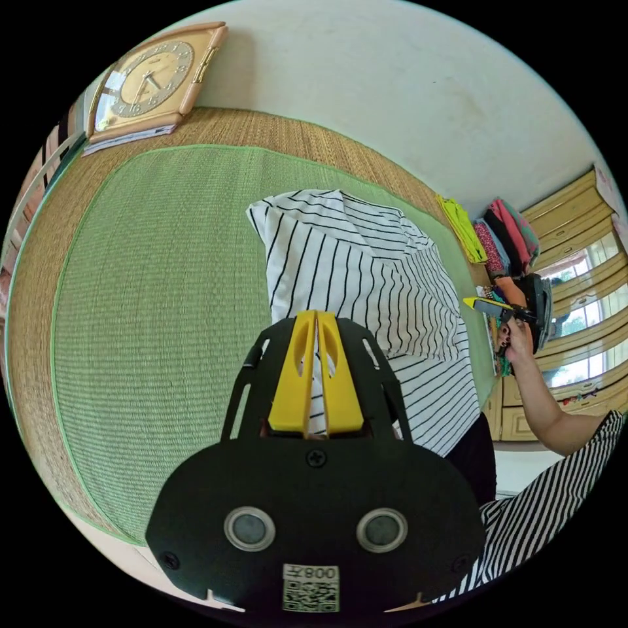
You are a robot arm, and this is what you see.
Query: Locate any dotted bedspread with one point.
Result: The camera can't see the dotted bedspread from here.
